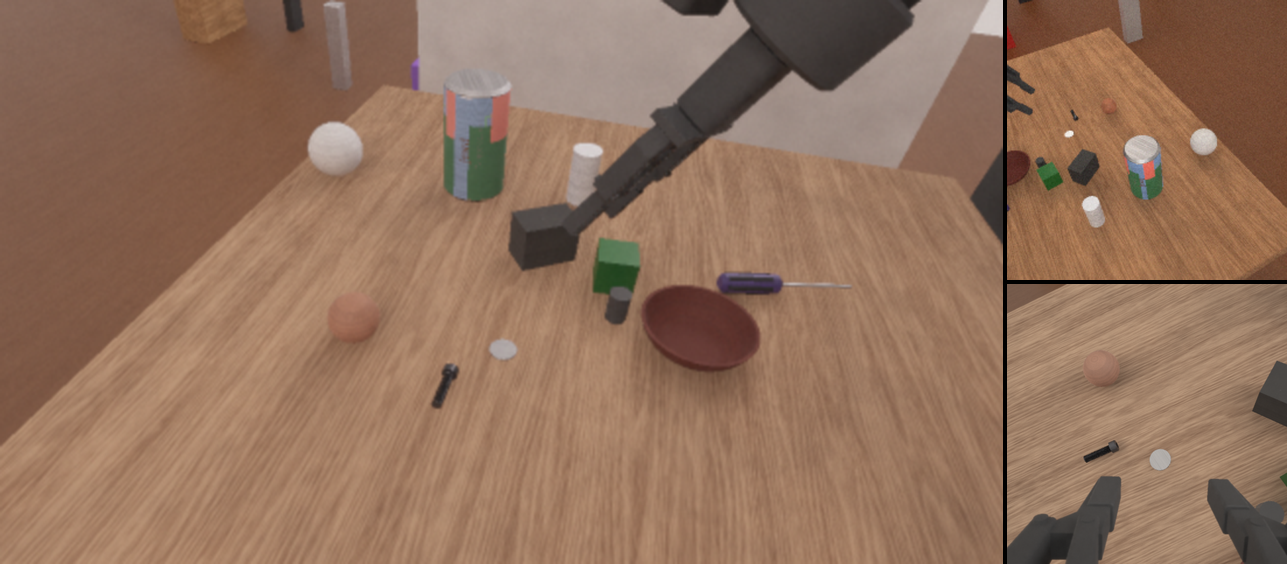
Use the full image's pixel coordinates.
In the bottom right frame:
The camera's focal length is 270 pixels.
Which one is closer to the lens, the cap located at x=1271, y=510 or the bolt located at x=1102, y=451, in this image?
Going with the cap.
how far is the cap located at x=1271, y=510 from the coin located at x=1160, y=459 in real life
They're about 10.8 cm apart.
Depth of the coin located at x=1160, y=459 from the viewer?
It's about 26.8 cm away.
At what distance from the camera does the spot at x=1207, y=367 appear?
About 29.2 cm from the camera.
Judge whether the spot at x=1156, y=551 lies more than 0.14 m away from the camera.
Yes
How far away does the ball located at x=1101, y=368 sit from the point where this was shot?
27.8 cm, roughly.
